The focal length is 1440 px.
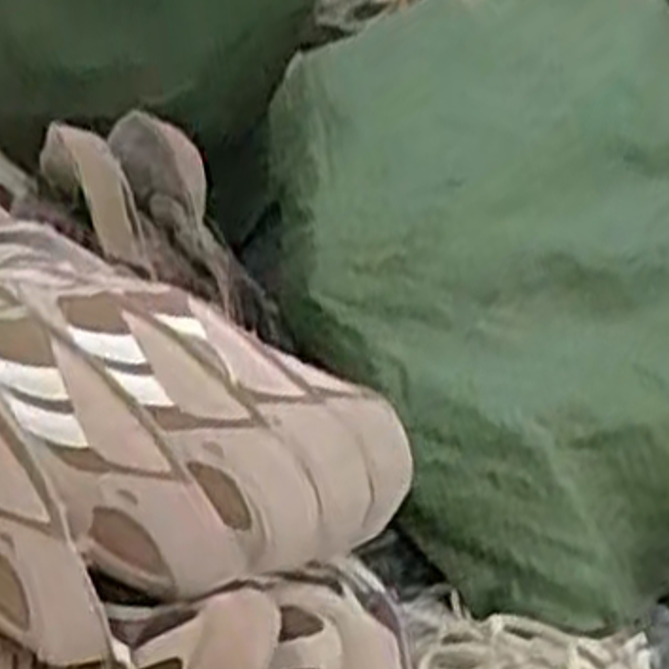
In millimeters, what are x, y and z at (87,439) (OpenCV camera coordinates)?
(-118, 50, 687)

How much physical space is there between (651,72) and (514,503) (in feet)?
1.24

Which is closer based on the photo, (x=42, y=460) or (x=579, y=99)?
(x=42, y=460)

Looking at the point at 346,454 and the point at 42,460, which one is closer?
the point at 42,460

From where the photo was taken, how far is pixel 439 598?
1013mm

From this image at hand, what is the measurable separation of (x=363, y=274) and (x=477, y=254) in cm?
8.3

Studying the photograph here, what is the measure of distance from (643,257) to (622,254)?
0.056ft

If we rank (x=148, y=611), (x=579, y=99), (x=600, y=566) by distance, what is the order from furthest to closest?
(x=579, y=99) → (x=600, y=566) → (x=148, y=611)

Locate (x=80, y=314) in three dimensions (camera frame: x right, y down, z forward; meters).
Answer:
(-0.131, -0.010, 0.744)

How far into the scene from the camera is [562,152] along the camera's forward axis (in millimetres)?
1089

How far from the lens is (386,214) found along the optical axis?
1.04 meters

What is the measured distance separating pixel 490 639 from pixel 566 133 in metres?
0.39

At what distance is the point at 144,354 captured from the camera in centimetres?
73.9

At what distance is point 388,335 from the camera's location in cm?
101.4

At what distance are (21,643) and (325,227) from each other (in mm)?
436

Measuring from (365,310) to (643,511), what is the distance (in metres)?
0.25

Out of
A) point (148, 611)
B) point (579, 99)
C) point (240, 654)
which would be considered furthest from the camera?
point (579, 99)

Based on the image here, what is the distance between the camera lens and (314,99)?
3.839 ft

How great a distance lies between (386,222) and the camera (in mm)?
1042

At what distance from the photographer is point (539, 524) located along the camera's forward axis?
976 mm

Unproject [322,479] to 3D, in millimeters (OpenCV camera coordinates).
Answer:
(-7, 77, 764)

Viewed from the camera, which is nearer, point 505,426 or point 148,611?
point 148,611

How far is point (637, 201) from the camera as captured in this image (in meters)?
1.08
